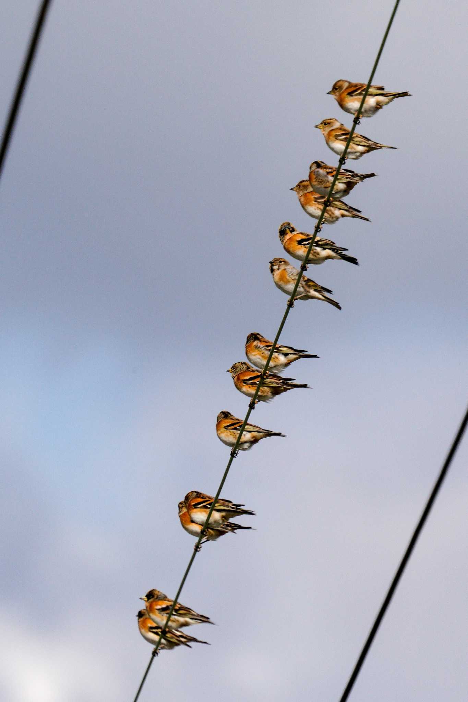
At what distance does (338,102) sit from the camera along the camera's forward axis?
21078 millimetres

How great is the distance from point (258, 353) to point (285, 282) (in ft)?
4.25

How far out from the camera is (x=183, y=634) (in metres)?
16.3

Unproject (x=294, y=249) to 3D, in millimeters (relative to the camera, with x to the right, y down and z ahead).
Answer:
(997, -1674, 19062)

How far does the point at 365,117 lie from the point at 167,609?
8552 millimetres

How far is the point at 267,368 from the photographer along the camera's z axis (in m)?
15.4

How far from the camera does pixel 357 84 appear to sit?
68.6 ft

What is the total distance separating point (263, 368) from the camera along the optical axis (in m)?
18.7

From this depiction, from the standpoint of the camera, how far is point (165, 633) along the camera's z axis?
16.6m

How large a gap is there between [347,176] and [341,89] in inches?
164

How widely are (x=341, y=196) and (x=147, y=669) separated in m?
8.01

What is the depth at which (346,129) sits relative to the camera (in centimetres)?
2080

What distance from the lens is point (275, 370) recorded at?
1720 cm

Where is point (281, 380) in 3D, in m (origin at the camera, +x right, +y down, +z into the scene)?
(0.69, 0.43, 16.86)

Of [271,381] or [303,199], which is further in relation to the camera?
[303,199]

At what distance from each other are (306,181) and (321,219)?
5.52 metres

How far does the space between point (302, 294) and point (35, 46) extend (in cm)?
1176

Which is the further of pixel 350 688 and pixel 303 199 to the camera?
pixel 303 199

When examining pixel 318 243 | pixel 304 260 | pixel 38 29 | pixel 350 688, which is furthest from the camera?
pixel 318 243

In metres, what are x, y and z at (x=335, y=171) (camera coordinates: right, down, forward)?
(1.72, -3.06, 19.64)

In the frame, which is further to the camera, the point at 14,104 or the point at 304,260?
the point at 304,260

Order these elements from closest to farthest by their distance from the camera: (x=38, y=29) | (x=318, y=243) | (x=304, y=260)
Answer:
(x=38, y=29) → (x=304, y=260) → (x=318, y=243)

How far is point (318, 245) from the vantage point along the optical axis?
17750mm
